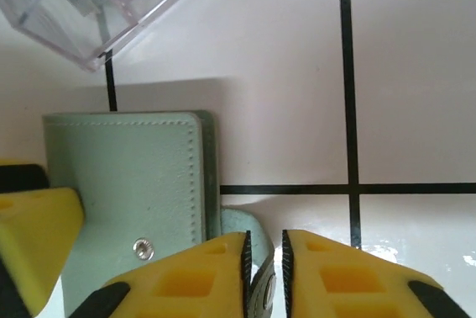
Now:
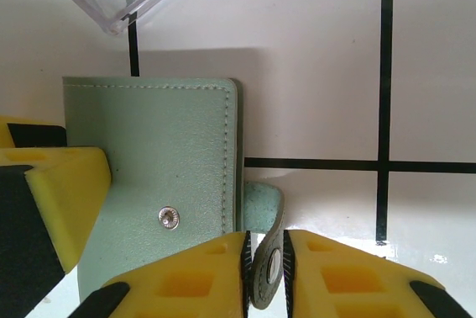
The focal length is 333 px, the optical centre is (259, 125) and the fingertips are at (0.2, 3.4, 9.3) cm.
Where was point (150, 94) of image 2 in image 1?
[120, 131]
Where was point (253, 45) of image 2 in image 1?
[223, 76]
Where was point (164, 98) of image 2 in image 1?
[133, 135]
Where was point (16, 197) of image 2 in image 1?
out of view
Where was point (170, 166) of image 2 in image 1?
[142, 200]
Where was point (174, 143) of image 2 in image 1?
[143, 177]
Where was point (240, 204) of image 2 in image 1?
[216, 232]
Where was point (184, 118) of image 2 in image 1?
[151, 153]
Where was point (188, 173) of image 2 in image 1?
[159, 206]
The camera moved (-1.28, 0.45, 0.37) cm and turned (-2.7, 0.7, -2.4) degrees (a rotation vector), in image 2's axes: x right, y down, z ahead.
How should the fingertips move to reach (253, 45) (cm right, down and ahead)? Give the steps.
Match in image 1: (223, 76)
Lens distortion: small
Corrected for the turn = (223, 76) rotated by (2.7, -0.7, 2.4) degrees = (221, 58)
Shift in x = 221 - 253 = -32 px
Pixels from centre = 221 - 259 = -38 px
Depth = (focal length * move right - pixels from centre * move ahead) / shift = (333 * (-1.28) - (-38) * 0.37) / (-32) = (-426.24 - (-14.06)) / (-32) = -412.18 / (-32) = 12.9 cm
Right of the camera = (x - centre x) * depth / focal length = (253 - 259) * 12.9 / 333 = -0.2 cm
Down from the camera = (y - centre y) * depth / focal length = (45 - 125) * 12.9 / 333 = -3.1 cm
From the fingertips = (right, down, depth) - fingertips = (-0.2, -3.1, 12.9) - (0.2, 3.4, 9.3) = (-0.4, -6.5, 3.6) cm
Would the fingertips close on that exact spot? no
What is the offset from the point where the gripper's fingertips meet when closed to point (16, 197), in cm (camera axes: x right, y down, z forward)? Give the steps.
Match in image 1: out of view, so can't triangulate
Estimated depth: about 8.5 cm
Right of the camera = (x - centre x) * depth / focal length = (16 - 259) * 8.5 / 333 = -6.2 cm
Down from the camera = (y - centre y) * depth / focal length = (197 - 125) * 8.5 / 333 = 1.8 cm
From the fingertips = (right, down, depth) - fingertips = (-6.2, 1.8, 8.5) - (0.2, 3.4, 9.3) = (-6.4, -1.6, -0.8) cm
Would the fingertips close on that exact spot? no
